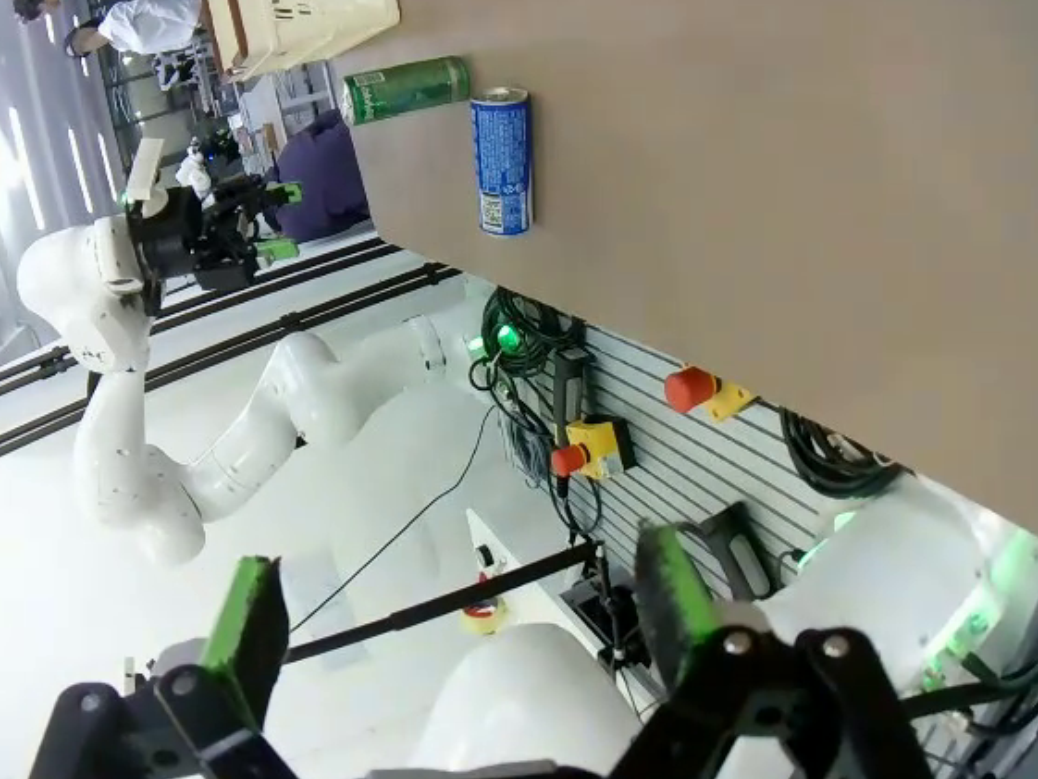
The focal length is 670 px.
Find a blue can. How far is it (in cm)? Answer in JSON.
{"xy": [502, 139], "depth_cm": 56.4}
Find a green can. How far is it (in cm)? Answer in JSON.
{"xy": [383, 93], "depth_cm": 62.0}
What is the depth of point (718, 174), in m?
0.393
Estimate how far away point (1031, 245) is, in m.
0.214
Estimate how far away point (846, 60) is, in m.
0.273
